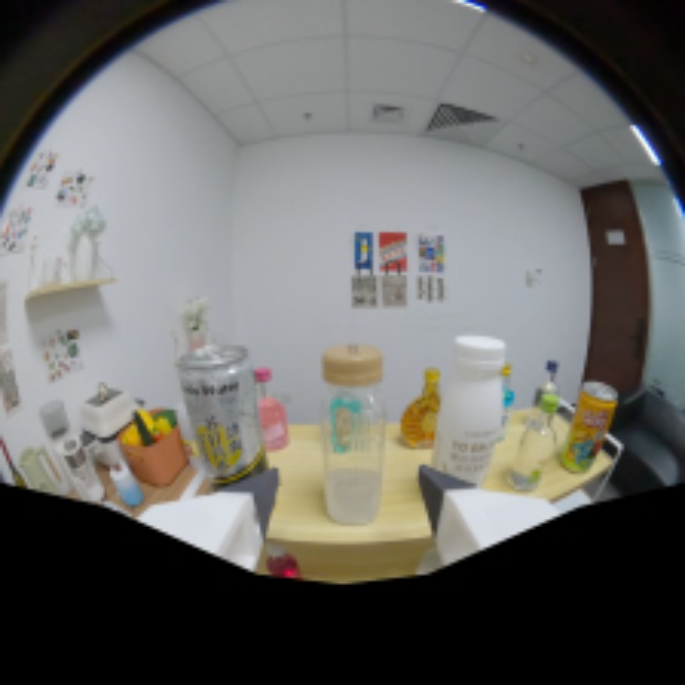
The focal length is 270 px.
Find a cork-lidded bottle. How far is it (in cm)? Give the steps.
Location: (353, 432)
Edges: (327, 436), (385, 434)
Span in the image = sqrt((385 - 327)**2 + (436 - 434)**2) = 58 px
True span ~ 3.8 cm
Distance = focal length * true span / span in the image = 270 * 3.8 / 58 = 17.7 cm
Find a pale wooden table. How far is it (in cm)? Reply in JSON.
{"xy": [307, 460], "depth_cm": 27.8}
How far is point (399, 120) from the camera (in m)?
1.45
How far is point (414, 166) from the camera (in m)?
1.73
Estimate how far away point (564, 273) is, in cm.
184.8
